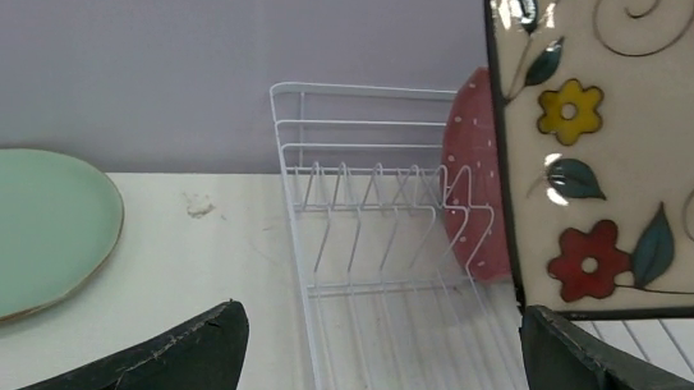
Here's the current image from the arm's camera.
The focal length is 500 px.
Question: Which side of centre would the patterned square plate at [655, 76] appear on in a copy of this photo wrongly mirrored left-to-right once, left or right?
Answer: left

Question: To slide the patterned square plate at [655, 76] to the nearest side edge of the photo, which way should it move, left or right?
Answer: right

